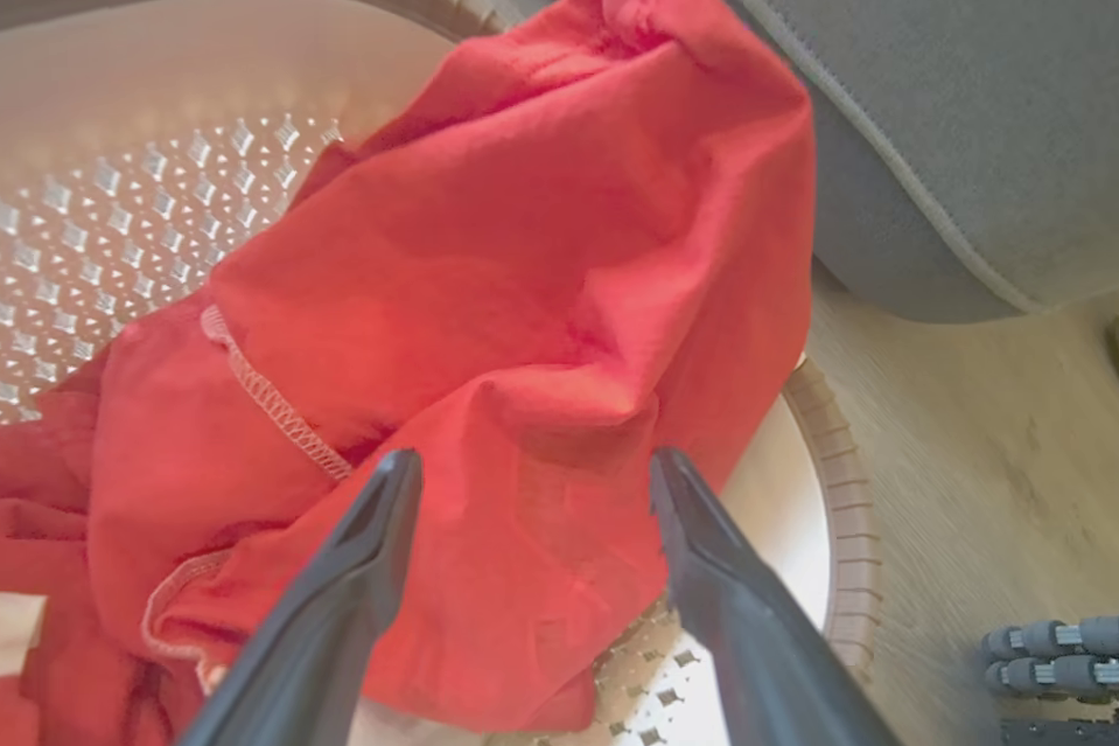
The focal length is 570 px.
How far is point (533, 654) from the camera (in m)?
0.154
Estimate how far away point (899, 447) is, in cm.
47.1
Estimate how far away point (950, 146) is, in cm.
29.3
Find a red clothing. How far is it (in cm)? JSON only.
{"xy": [512, 304], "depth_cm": 15.7}
